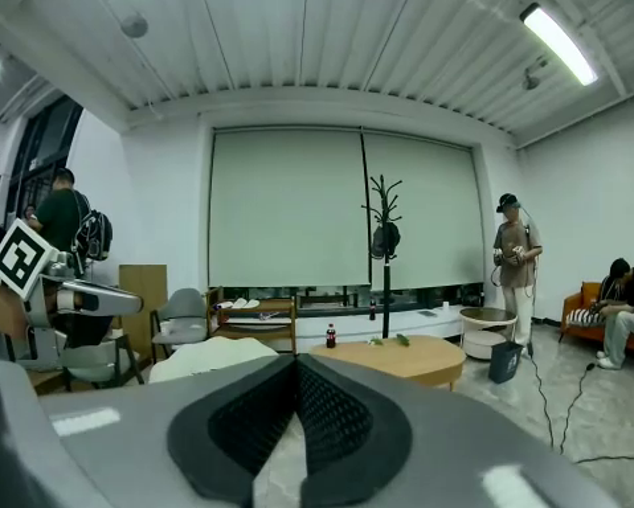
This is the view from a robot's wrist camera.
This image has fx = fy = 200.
Q: Camera-to-point column 368, row 82 range? In cm, please. Roughly is fine. Number only.
A: 178
Q: Depth reading at point column 444, row 207? In cm, please. Roughly is fine. Number only.
A: 232
Q: depth from camera for point column 350, row 76
In cm, please. Roughly is fine. Number only.
A: 171
Q: For this image, determine the depth of point column 455, row 127. In cm, please. Roughly is fine. Number only.
A: 212
Q: Camera distance of point column 477, row 250? In cm, please. Roughly is fine. Number only.
A: 237
Q: Guess how far point column 193, row 257 is from the lens. In cm, please. Roughly is fine. Number only.
A: 174
